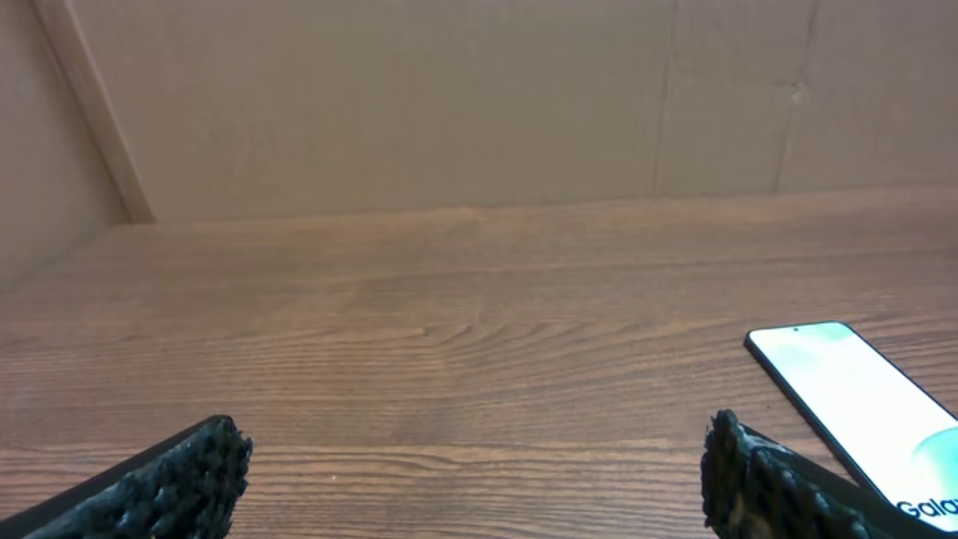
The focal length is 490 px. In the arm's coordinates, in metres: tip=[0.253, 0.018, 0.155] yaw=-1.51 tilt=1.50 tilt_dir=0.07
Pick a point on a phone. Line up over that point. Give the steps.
Phone: at (886, 427)
Where the gripper would land: below the picture
Gap right in the picture ≈ 0.226 m
Gap up in the picture ≈ 0.131 m
Picture right, in the arm's axes = (cos(yaw), sin(yaw)) = (cos(-1.51), sin(-1.51)) = (0.061, -0.998)
Picture up, in the arm's axes = (-sin(yaw), cos(yaw)) = (0.998, 0.061)
Move = gap right · picture right + gap up · picture up = 0.226 · (0.061, -0.998) + 0.131 · (0.998, 0.061) = (0.145, -0.218) m
Target = tip + move = (0.253, 0.018) + (0.145, -0.218) = (0.398, -0.200) m
Length of the move = √(0.145² + (-0.218)²) = 0.262 m
Lined up before moving (within 0.02 m)? 0.262 ≥ 0.02, so no
